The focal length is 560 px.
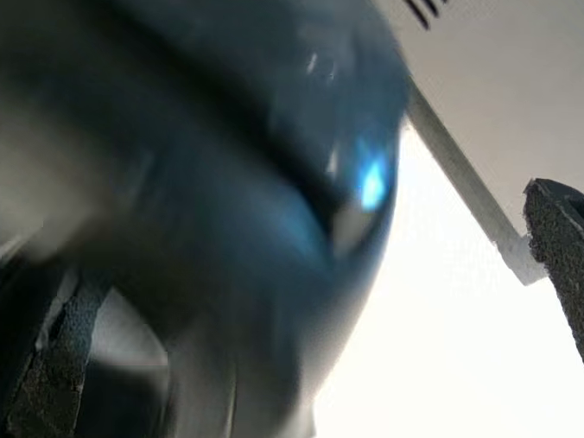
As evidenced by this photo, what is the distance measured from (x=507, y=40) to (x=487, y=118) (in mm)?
42

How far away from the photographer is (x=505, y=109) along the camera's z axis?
29.1cm

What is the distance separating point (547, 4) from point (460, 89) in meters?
0.07

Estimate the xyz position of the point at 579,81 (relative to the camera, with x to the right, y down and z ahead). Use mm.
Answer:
(130, -62, 255)

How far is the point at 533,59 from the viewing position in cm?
27.1

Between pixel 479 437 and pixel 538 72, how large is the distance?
0.17 metres

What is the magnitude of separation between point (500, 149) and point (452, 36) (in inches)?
2.68

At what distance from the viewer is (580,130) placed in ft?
0.85

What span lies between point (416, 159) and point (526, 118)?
0.193 feet

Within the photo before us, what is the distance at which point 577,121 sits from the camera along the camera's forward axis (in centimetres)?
26.0

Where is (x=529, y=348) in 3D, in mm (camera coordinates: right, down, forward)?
(116, 63, 273)

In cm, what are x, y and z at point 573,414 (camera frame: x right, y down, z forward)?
(13.2, 9.2, 26.3)

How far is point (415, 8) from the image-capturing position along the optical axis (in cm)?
32.8

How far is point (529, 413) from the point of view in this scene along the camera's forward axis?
0.26 meters

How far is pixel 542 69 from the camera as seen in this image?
0.27 meters

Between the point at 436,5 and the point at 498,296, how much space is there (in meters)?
0.16

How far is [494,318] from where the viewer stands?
0.28 m

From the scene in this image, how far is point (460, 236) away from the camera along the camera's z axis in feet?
0.96
